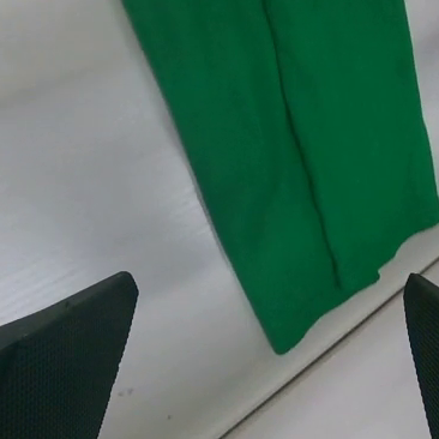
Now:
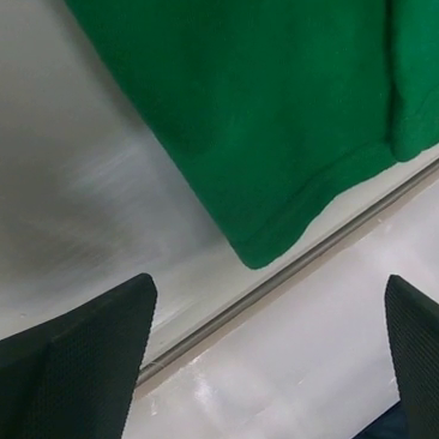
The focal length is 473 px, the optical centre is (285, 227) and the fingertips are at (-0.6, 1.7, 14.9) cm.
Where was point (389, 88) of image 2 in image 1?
[330, 256]
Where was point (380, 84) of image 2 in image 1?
[326, 257]
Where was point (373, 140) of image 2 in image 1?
[330, 286]
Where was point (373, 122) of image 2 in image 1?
[327, 276]
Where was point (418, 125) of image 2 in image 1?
[348, 274]
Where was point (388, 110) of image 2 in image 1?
[333, 268]
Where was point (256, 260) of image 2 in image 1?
[279, 348]
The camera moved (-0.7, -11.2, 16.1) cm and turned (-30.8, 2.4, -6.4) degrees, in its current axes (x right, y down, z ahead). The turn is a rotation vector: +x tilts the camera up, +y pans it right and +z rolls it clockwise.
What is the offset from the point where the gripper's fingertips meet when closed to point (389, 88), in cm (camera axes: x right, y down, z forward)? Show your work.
Same point in image 1: (330, 256)
Lens distortion: small
With the camera's turn undone = (330, 256) rotated by (30.8, -2.4, 6.4) degrees = (326, -11)
Disparity in y = -11 - 88 = -99 px
Pixels from centre = -11 - 227 = -238 px
Depth = (focal length · move down - pixels from centre · move ahead) / disparity = (473 · (-11.2) - (-238) · 16.1) / (-99) = (-5297.6 - (-3831.8)) / (-99) = -1465.8 / (-99) = 14.8 cm
Right of the camera = (x - centre x) · depth / focal length = (389 - 285) · 14.8 / 473 = 3.3 cm
Down from the camera = (y - centre y) · depth / focal length = (88 - 227) · 14.8 / 473 = -4.3 cm
From the fingertips = (right, down, depth) - fingertips = (3.3, -4.3, 14.8) - (-0.6, 1.7, 14.9) = (3.9, -6.0, -0.1) cm
Would the fingertips close on that exact spot? no
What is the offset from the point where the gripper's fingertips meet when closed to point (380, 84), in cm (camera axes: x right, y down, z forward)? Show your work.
Same point in image 1: (326, 257)
Lens distortion: small
With the camera's turn undone = (326, 257) rotated by (30.8, -2.4, 6.4) degrees = (321, -11)
Disparity in y = -11 - 84 = -95 px
Pixels from centre = -11 - 227 = -238 px
Depth = (focal length · move down - pixels from centre · move ahead) / disparity = (473 · (-11.2) - (-238) · 16.1) / (-95) = (-5297.6 - (-3831.8)) / (-95) = -1465.8 / (-95) = 15.4 cm
Right of the camera = (x - centre x) · depth / focal length = (380 - 285) · 15.4 / 473 = 3.1 cm
Down from the camera = (y - centre y) · depth / focal length = (84 - 227) · 15.4 / 473 = -4.7 cm
From the fingertips = (right, down, depth) - fingertips = (3.1, -4.7, 15.4) - (-0.6, 1.7, 14.9) = (3.7, -6.4, 0.5) cm
Would the fingertips close on that exact spot? no
